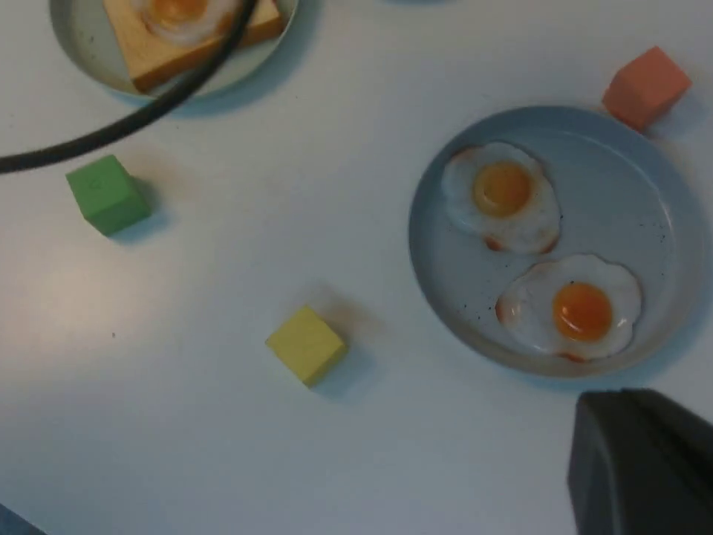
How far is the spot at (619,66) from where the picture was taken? Around 19 in
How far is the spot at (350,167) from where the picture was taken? Around 19 in
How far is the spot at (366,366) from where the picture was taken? Around 17 in
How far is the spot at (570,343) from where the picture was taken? Around 17 in
